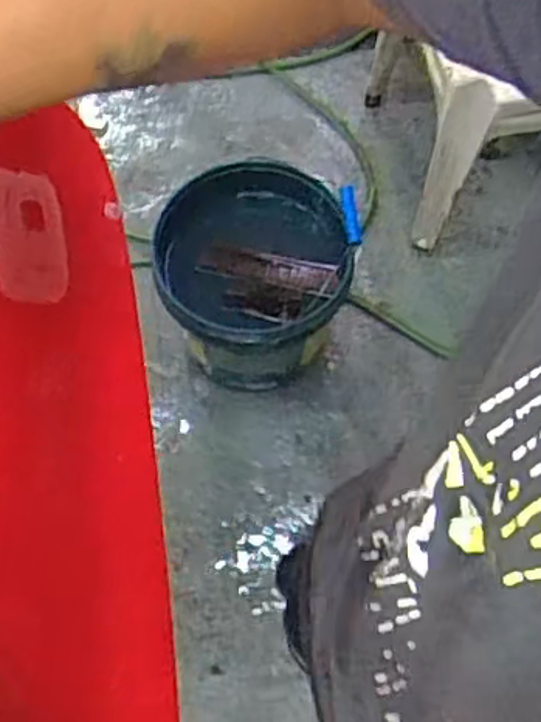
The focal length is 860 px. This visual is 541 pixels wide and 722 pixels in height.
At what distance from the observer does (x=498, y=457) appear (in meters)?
0.346

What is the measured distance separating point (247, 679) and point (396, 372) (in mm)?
579

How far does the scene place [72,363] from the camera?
589 mm

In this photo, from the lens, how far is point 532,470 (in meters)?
0.316

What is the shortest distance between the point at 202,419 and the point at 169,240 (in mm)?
339

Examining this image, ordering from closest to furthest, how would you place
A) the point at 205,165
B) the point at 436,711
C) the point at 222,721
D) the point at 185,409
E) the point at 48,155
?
the point at 436,711 → the point at 48,155 → the point at 222,721 → the point at 185,409 → the point at 205,165

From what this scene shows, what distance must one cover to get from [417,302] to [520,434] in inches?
53.30

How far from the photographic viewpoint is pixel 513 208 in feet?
5.541

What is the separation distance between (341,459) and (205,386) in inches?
10.86

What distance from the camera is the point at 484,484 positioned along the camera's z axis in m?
0.350

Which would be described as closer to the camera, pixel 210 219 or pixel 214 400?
pixel 210 219

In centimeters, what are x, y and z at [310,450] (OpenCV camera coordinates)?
(7.0, 15.4, 154.2)

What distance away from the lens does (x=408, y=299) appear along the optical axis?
1664 mm

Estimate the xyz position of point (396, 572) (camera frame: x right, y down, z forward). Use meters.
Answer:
(0.058, 0.097, 0.411)

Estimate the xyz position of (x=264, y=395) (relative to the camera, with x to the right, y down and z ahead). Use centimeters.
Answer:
(-1.1, 6.1, 157.3)

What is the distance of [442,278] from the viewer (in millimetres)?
1673

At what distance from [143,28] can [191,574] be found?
1208mm

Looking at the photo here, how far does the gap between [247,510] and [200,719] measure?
32.2 centimetres

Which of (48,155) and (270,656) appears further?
(270,656)

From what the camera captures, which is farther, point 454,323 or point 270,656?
point 454,323

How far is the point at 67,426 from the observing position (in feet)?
1.947

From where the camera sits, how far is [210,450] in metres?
1.537

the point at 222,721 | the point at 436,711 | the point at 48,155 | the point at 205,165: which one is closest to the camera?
the point at 436,711
